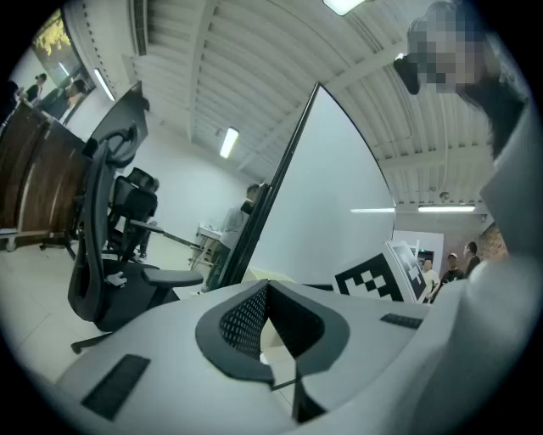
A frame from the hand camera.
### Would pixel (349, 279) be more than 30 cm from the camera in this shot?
Nope.

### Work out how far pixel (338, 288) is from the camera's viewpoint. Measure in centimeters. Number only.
14.5

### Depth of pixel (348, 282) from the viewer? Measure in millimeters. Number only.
138

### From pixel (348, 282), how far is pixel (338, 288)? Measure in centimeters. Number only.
1.5

